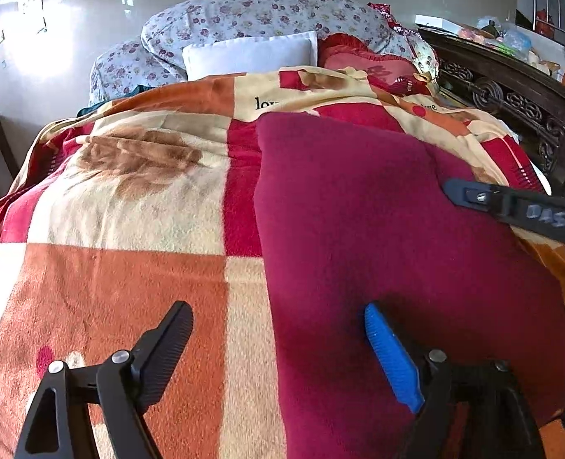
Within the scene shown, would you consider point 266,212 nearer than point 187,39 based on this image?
Yes

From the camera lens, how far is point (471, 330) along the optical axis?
0.104 m

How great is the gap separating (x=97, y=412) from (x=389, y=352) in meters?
0.199

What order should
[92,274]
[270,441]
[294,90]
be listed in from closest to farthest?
[270,441], [92,274], [294,90]

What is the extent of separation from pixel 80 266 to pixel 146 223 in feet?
0.271

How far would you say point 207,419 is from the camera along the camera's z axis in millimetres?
120

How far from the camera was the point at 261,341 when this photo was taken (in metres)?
0.154

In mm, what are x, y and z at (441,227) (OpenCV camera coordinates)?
(102, -1, 140)

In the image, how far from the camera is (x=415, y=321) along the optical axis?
0.112 metres

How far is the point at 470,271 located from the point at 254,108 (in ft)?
1.285

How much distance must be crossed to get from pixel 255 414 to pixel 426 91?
34.80 inches

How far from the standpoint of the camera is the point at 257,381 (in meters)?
0.138

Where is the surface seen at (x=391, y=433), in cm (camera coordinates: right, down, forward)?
(5.4, 9.9, 8.5)

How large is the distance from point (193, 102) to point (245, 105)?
0.299 ft

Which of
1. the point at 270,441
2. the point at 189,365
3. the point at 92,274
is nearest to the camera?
the point at 270,441

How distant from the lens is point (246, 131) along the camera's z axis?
1.128 ft

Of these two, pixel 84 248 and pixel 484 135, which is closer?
pixel 84 248

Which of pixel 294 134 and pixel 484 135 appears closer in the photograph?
pixel 294 134

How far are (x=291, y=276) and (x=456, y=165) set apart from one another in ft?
0.558

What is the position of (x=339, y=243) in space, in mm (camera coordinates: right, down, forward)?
(31, 7, 135)

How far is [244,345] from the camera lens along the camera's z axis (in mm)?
152

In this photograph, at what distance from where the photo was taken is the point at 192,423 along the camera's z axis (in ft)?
0.386

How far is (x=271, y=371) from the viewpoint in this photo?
0.142 meters
